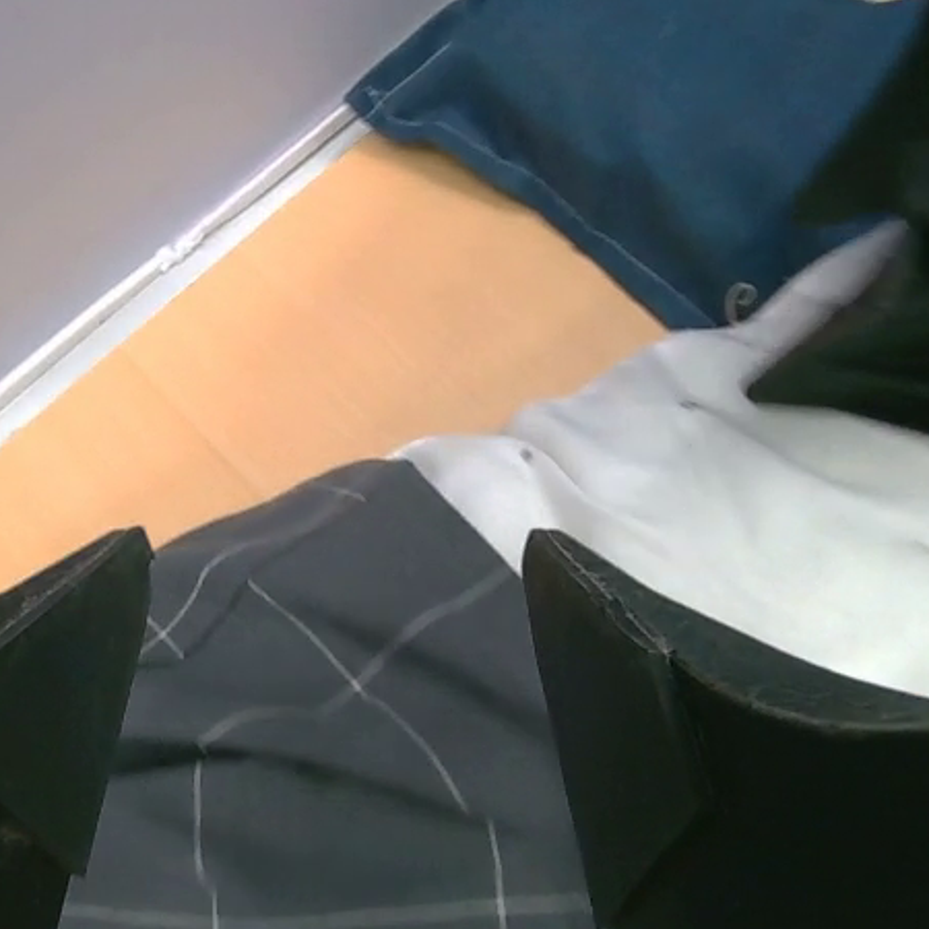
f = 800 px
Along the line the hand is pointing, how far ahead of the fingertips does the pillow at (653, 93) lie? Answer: The pillow is 323 millimeters ahead.
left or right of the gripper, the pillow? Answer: It's right for the pillow.
